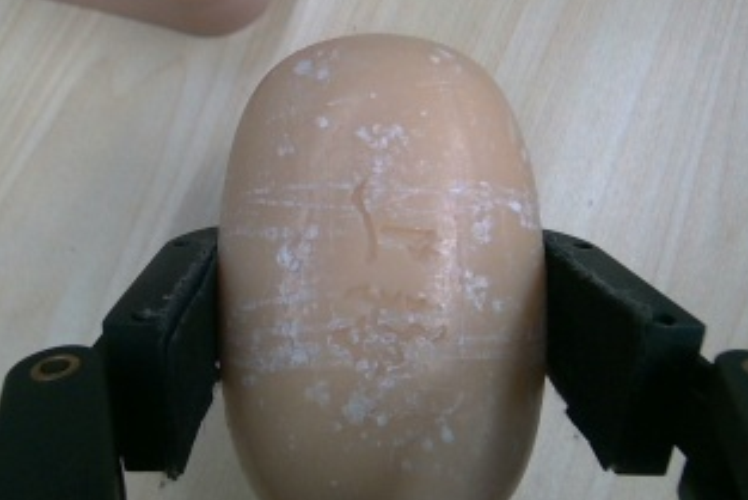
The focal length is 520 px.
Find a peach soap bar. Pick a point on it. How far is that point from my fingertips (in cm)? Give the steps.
Where the fingertips would meet: pixel (374, 266), depth ≈ 11.4 cm
Peach soap bar: pixel (381, 257), depth ≈ 7.3 cm
Ahead = object depth - fingertip depth = 7.3 - 11.4 = -4.1 cm
Right of the fingertips ≈ -0.2 cm
Down from the fingertips ≈ -0.4 cm
Total distance = sqrt(ahead^2 + right^2 + down^2) = sqrt((-4.1)^2 + (-0.2)^2 + (-0.4)^2) = 4.1 cm
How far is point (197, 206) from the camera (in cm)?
14.9
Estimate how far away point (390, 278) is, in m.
0.073
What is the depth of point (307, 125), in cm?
7.9
